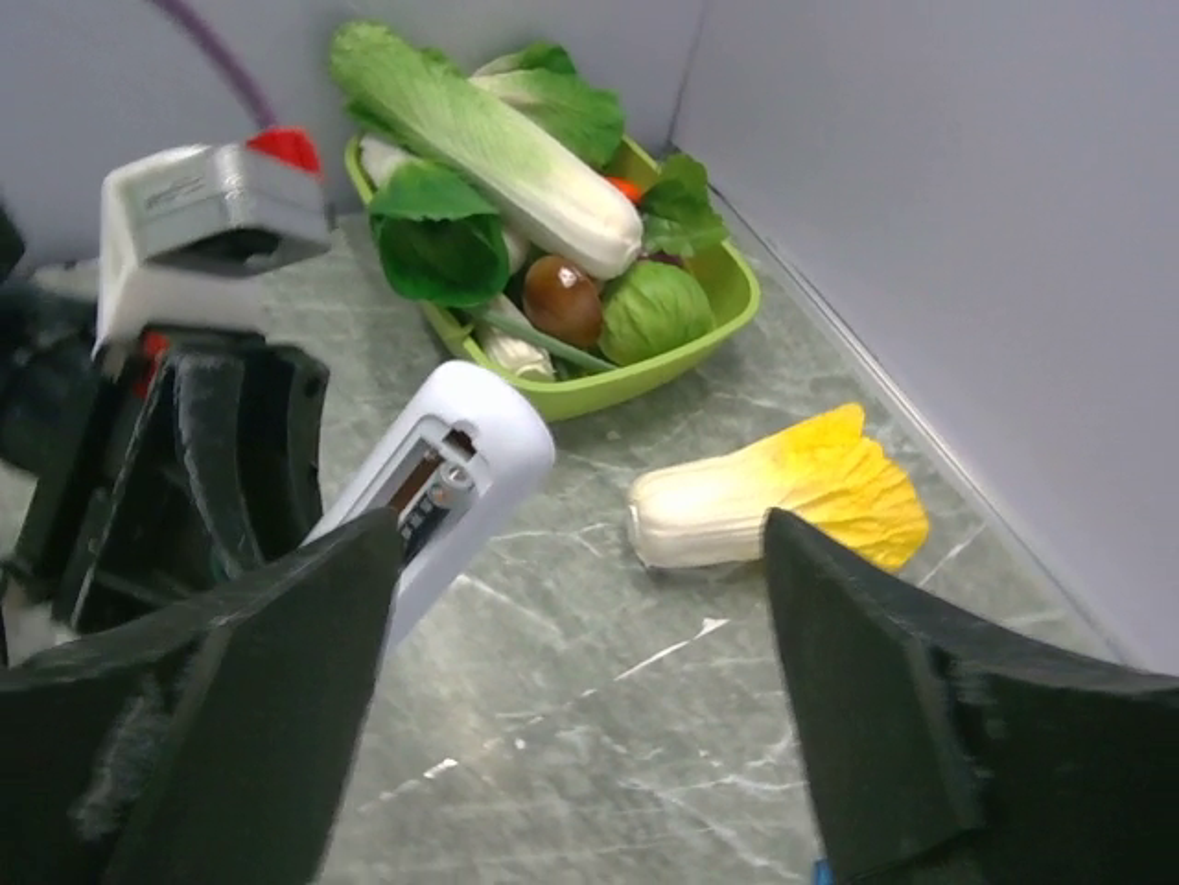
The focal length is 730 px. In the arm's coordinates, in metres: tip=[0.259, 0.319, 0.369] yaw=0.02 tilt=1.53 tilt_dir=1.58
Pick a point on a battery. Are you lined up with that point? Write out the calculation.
Battery: pixel (448, 487)
Spot straight below the gripper: (478, 826)
Error right in the image ≈ -0.030 m
Error up in the image ≈ 0.039 m
Image right, in the arm's axes = (cos(yaw), sin(yaw)) = (cos(0.02), sin(0.02)) = (1.000, 0.020)
Image up, in the arm's axes = (-sin(yaw), cos(yaw)) = (-0.020, 1.000)
Move = error right × image right + error up × image up = -0.030 × (1.000, 0.020) + 0.039 × (-0.020, 1.000) = (-0.031, 0.038) m
Goal = tip + move = (0.259, 0.319) + (-0.031, 0.038) = (0.228, 0.357) m
Length of the move = √((-0.031)² + 0.038²) = 0.049 m
Lined up (within 0.02 m)? 0.049 ≥ 0.02, so no
